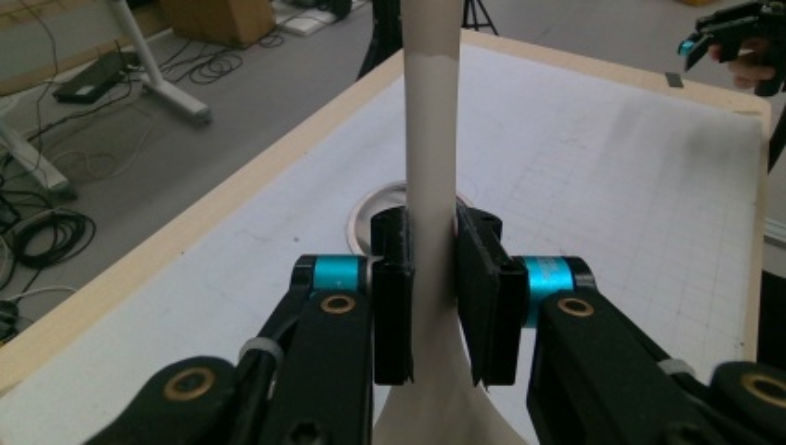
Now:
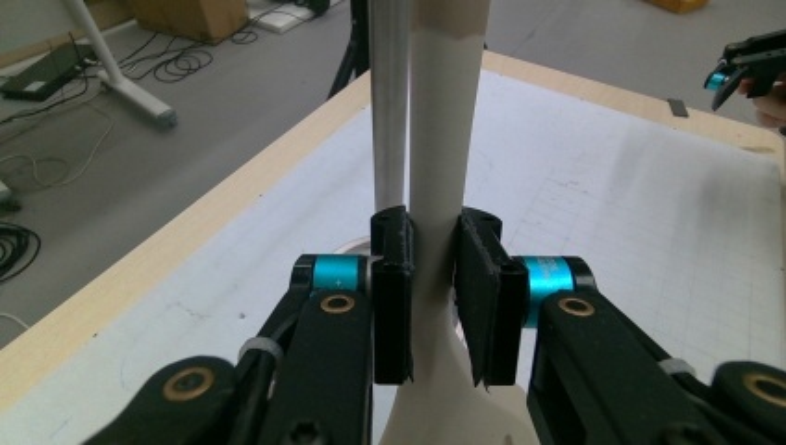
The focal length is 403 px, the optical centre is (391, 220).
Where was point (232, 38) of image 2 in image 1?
[260, 42]
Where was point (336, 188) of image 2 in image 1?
[368, 147]
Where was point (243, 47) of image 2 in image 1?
[271, 50]
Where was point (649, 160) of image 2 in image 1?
[643, 121]
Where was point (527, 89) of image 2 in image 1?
[534, 66]
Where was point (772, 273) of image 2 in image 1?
[745, 207]
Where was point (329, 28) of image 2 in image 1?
[351, 30]
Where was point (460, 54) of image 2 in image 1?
moved
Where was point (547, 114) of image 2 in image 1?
[552, 85]
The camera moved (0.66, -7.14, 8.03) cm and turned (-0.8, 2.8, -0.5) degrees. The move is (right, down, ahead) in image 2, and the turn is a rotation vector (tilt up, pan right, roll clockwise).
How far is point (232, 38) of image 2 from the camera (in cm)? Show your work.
Same point in image 1: (260, 42)
Lens distortion: small
With the camera's turn undone = (260, 42) rotated by (0.8, -2.8, 0.5) degrees = (239, 31)
Parallax in x = 239 - 232 = 7 px, too small to triangulate
Depth by eye: about 205.2 cm
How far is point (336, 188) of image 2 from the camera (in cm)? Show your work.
Same point in image 1: (368, 147)
Lens distortion: small
With the camera's turn undone = (368, 147) rotated by (0.8, -2.8, 0.5) degrees = (349, 141)
Parallax in y = 141 - 188 = -47 px
Pixels from centre = 141 - 220 = -79 px
Depth = (focal length * move down - pixels from centre * move ahead) / parallax = (403 * (-7.14) - (-79) * 8.03) / (-47) = (-2877.42 - (-634.37)) / (-47) = -2243.05 / (-47) = 47.7 cm
